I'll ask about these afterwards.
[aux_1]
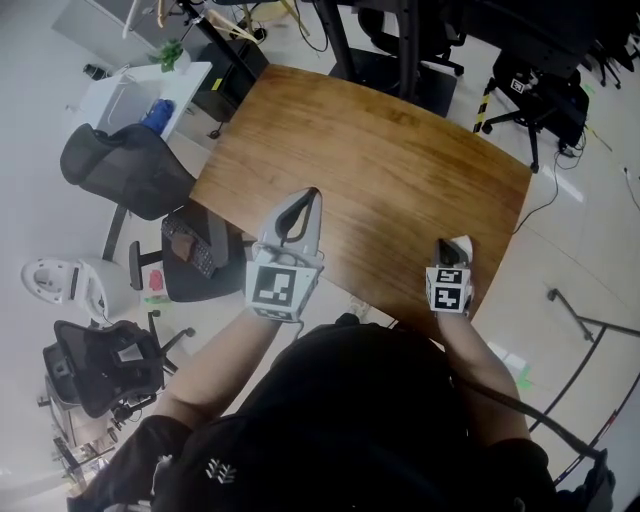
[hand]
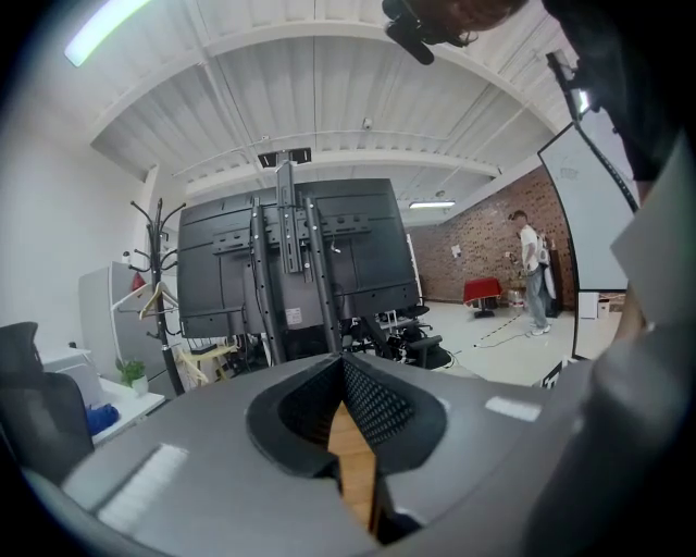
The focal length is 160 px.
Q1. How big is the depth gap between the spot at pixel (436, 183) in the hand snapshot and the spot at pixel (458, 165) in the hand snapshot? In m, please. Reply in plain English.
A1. The additional distance from the camera to the spot at pixel (436, 183) in the hand snapshot, beyond the spot at pixel (458, 165) in the hand snapshot, is 0.65 metres.

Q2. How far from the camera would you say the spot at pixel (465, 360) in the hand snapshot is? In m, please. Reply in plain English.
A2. The range from the camera to the spot at pixel (465, 360) in the hand snapshot is 1.44 metres.

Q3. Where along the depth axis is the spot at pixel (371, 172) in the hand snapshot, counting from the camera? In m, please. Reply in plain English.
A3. The image puts the spot at pixel (371, 172) in the hand snapshot at a depth of 2.22 metres.

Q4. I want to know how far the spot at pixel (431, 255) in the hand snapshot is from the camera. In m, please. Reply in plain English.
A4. The camera sees the spot at pixel (431, 255) in the hand snapshot at a depth of 4.31 metres.

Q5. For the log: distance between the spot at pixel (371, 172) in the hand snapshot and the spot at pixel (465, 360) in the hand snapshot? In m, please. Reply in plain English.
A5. A straight line from the spot at pixel (371, 172) in the hand snapshot to the spot at pixel (465, 360) in the hand snapshot would be 2.77 metres long.

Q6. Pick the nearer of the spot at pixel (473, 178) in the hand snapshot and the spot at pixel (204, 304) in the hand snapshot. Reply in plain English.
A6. Of the spot at pixel (473, 178) in the hand snapshot and the spot at pixel (204, 304) in the hand snapshot, the lower depth value goes to the spot at pixel (204, 304) in the hand snapshot.

